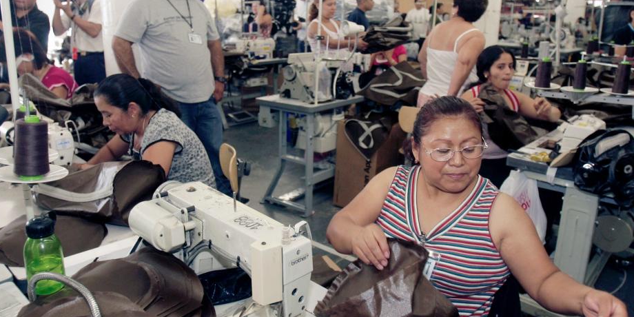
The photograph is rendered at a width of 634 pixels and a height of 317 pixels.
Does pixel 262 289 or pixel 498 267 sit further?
pixel 498 267

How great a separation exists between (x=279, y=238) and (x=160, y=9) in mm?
2482

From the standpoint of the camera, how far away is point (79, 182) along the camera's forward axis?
190 centimetres

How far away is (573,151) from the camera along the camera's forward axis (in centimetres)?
241

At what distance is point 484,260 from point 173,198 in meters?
0.87

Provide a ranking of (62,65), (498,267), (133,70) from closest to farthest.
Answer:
(498,267) → (133,70) → (62,65)

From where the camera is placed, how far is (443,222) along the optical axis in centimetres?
145

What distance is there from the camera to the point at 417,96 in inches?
146

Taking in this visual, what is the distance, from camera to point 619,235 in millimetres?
2484

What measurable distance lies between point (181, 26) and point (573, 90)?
90.6 inches

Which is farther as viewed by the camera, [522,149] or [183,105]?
[183,105]

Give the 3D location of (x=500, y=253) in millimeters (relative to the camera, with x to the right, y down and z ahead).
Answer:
(507, 263, 1419)

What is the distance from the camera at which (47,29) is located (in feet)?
8.56

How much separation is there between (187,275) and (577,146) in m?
2.01

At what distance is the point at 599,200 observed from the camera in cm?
234

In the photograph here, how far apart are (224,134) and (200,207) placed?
5002mm

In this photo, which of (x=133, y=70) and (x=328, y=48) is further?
(x=328, y=48)

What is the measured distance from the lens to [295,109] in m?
3.74

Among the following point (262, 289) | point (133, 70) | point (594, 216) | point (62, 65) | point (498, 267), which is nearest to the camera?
point (262, 289)

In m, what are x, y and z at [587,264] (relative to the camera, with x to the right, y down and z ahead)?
(1.31, 0.51, 2.50)

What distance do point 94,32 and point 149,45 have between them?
3.26ft

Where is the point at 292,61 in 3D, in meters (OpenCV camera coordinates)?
(-0.18, -0.73, 3.84)

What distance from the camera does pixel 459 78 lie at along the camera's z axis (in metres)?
3.19
